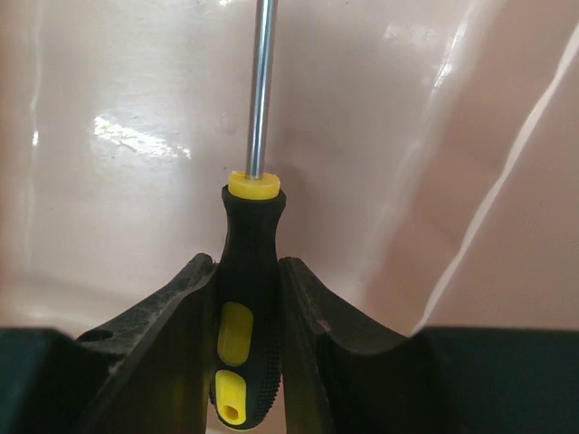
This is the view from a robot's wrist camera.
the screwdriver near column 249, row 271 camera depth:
12 centimetres
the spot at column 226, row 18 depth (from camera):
13 centimetres
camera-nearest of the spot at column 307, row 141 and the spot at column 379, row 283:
The spot at column 307, row 141
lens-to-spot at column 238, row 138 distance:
15 centimetres
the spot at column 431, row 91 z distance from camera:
15 centimetres
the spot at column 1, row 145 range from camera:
14 centimetres
